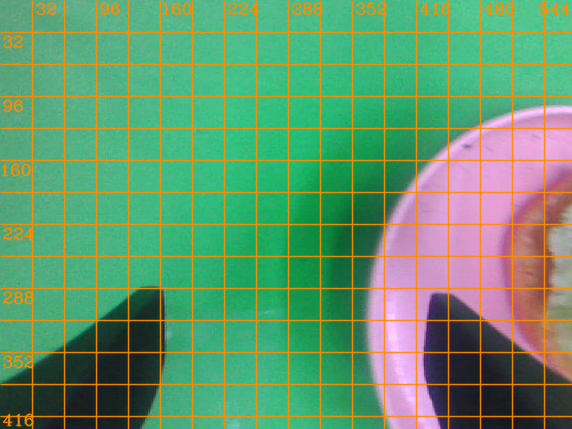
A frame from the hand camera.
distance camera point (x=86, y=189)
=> roughly 233 millimeters
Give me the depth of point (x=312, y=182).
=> roughly 245 millimeters
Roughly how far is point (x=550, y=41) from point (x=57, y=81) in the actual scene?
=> roughly 244 millimeters
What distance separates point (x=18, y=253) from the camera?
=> roughly 228 millimeters
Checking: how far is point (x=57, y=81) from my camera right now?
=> roughly 232 millimeters
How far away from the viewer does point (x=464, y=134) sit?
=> roughly 250 millimeters
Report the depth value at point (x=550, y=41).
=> roughly 263 millimeters
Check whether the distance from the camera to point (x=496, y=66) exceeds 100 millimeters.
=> yes
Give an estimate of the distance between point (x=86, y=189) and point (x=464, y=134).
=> roughly 179 millimeters
